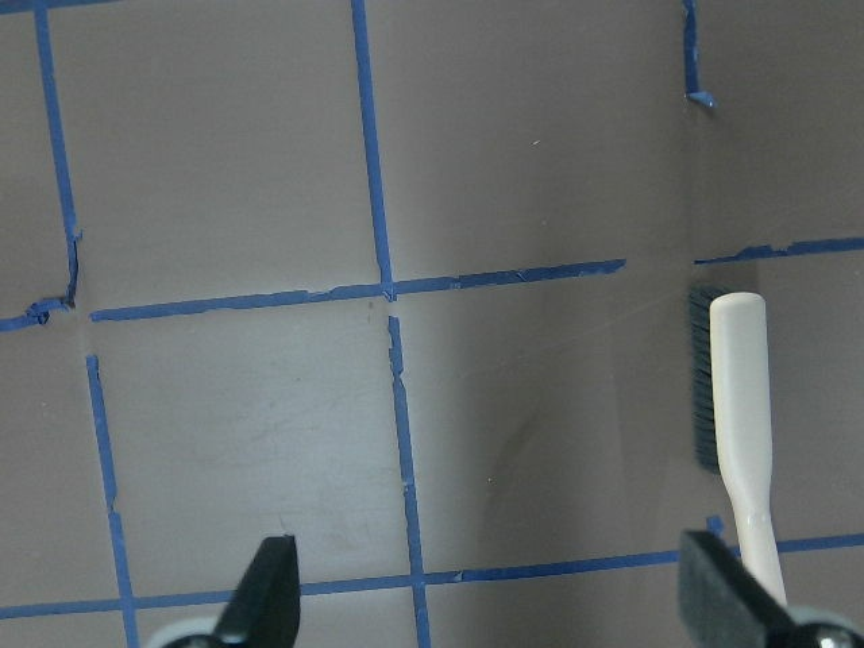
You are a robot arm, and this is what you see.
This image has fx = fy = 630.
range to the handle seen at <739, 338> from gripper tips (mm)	346
